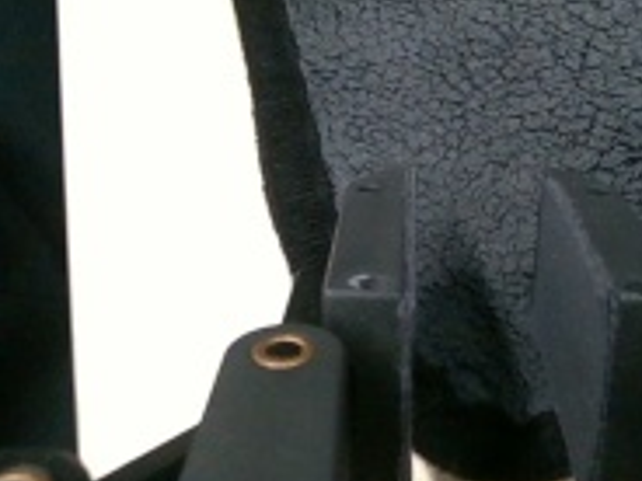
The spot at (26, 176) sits 242 millimeters from the camera.
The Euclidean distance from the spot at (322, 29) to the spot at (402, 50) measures 17 millimeters.
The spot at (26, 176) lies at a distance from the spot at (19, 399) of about 71 millimeters.
